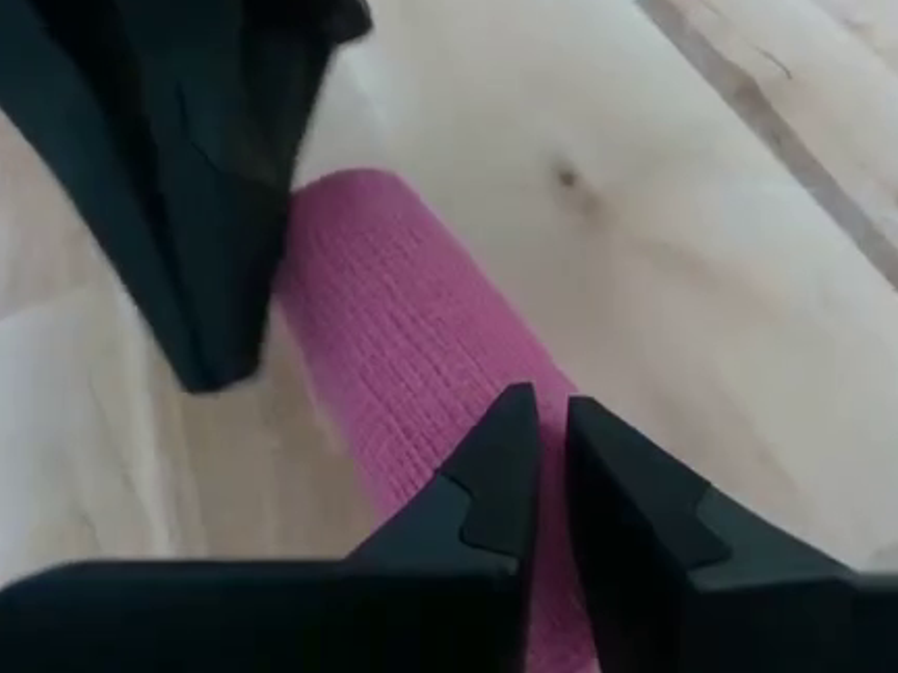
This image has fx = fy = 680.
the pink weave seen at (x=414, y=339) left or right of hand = left
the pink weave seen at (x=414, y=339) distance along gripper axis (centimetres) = 1.6
